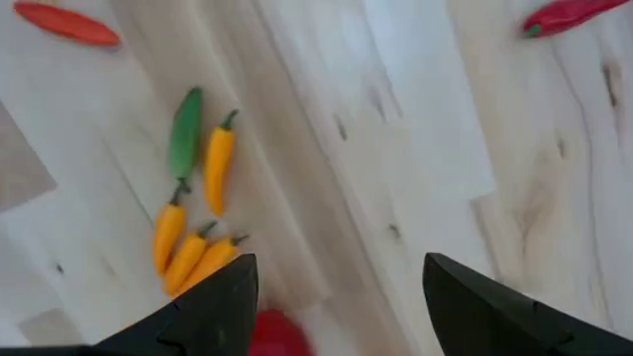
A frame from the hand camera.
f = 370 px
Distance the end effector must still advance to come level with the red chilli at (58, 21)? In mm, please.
About 126 millimeters.
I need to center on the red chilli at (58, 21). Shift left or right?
Confirmed: left.
